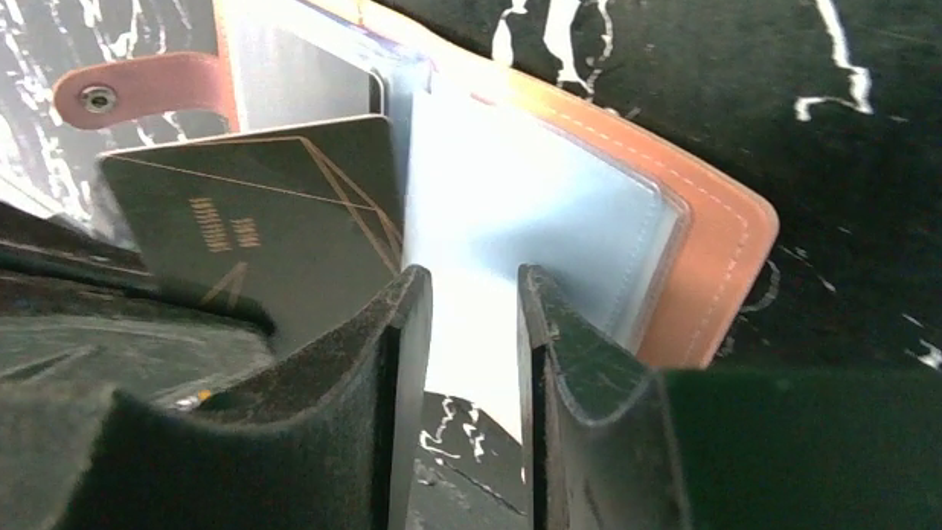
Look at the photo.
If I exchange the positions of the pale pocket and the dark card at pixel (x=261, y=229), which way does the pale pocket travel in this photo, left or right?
left
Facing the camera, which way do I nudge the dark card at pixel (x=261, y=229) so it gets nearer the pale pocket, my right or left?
left
